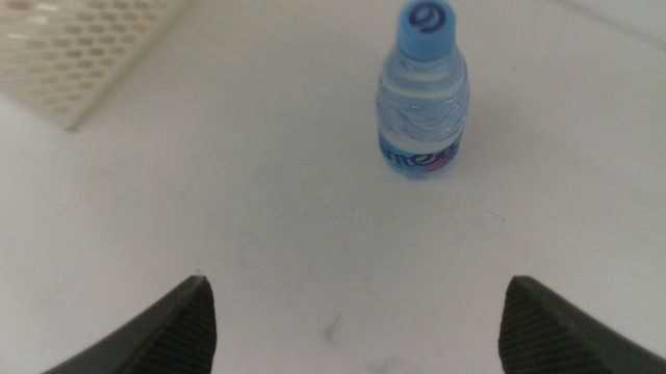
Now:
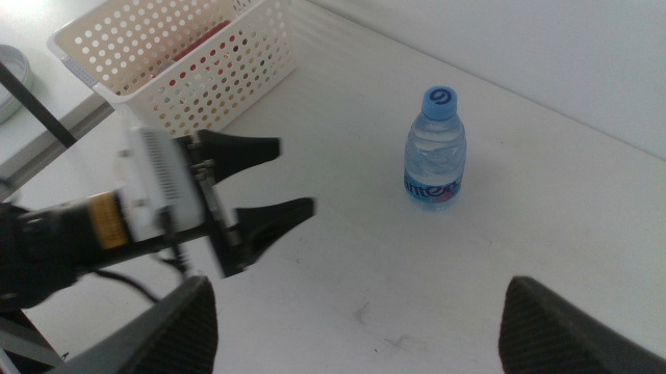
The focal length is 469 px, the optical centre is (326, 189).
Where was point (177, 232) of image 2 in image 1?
moved
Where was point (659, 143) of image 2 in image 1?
out of view
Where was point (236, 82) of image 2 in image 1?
[122, 6]
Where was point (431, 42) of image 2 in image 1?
out of view
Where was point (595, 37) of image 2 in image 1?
out of view
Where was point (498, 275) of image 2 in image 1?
[514, 266]
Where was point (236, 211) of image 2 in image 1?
moved
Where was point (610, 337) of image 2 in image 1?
on the gripper
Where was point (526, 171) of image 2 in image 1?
[547, 110]
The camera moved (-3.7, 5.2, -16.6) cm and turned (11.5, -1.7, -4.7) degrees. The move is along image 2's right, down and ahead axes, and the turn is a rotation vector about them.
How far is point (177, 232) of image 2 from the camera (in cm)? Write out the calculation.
In image 1: it moved, so can't triangulate
Depth by eye ≈ 32.6 cm
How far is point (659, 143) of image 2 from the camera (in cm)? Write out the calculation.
In image 1: out of view, so can't triangulate
Depth by eye ≈ 55.9 cm
